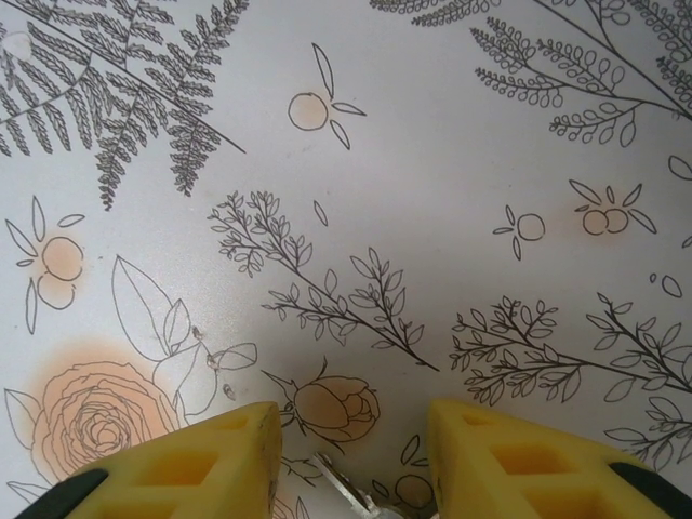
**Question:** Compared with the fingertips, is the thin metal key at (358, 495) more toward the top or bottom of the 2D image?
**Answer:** bottom

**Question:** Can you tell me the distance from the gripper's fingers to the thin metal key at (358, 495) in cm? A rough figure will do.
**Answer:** 2 cm

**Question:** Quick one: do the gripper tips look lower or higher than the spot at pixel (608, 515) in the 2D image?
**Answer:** higher

